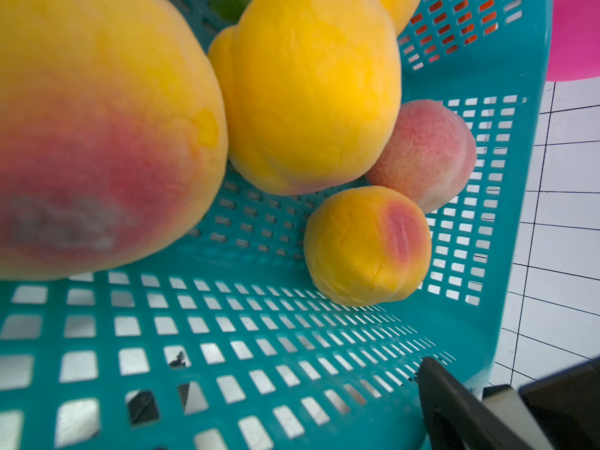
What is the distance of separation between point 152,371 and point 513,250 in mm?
209

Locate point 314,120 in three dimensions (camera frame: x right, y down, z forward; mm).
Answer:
(4, -29, 76)

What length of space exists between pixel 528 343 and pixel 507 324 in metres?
0.046

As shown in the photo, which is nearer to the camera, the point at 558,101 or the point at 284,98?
the point at 284,98

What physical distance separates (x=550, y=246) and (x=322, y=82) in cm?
63.4

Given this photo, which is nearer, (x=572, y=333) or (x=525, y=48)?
(x=525, y=48)

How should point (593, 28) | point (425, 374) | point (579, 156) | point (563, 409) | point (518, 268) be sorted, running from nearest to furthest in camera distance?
point (563, 409)
point (425, 374)
point (593, 28)
point (579, 156)
point (518, 268)

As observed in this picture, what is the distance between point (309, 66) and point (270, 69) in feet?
0.038

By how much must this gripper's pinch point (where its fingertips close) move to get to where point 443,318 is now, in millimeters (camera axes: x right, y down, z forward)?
(103, 11, 86)

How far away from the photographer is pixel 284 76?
0.237 feet

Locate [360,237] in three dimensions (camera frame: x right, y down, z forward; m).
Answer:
(0.027, 0.005, 0.114)

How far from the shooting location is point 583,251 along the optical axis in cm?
46.1

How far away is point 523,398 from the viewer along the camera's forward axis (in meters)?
0.073

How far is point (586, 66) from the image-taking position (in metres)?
0.240

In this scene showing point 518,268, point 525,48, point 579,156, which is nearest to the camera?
point 525,48

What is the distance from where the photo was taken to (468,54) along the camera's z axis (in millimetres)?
174

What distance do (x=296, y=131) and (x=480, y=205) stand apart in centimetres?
16.9

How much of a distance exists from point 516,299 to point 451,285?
497 millimetres

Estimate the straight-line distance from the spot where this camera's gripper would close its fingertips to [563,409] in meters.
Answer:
0.076

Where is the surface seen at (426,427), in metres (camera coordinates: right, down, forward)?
(0.046, 0.069, 0.094)

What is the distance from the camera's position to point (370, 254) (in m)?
0.112

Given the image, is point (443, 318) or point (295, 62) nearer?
point (295, 62)

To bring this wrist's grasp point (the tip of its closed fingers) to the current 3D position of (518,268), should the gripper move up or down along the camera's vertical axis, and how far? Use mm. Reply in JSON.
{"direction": "down", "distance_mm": 32}

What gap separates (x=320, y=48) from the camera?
2.76 inches

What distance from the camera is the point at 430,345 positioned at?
155 millimetres

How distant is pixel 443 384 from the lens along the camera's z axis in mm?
78

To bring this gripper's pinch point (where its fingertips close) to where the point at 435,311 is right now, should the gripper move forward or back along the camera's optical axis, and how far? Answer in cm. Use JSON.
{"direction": "forward", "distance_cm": 8.9}
